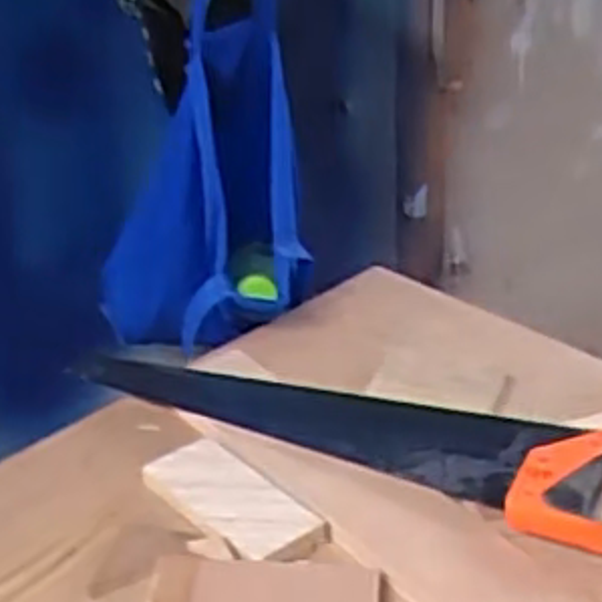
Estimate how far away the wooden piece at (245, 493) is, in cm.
82.3
